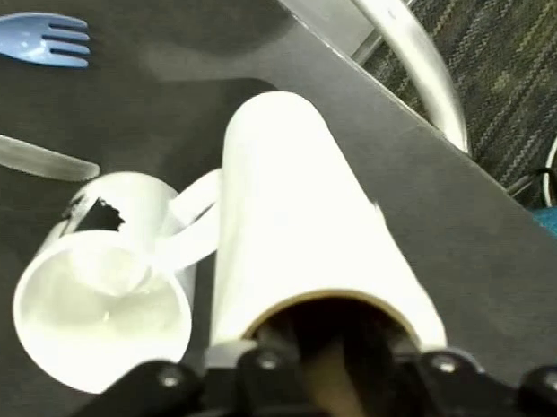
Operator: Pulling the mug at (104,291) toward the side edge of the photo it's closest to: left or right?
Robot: left
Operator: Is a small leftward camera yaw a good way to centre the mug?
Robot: yes
